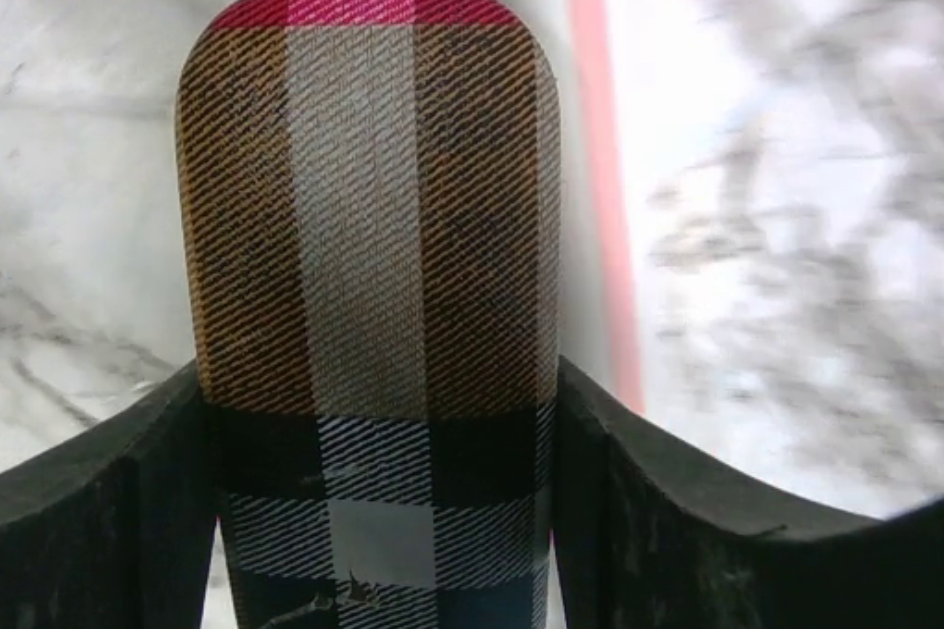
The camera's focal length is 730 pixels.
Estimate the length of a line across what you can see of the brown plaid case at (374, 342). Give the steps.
Physical span ~ 5.5 cm
Opposite edges: (197, 342), (556, 342)
Span in pixels = 556 - 197 = 359 px
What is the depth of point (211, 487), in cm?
10.8
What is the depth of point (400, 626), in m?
0.117
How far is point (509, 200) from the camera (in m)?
0.105
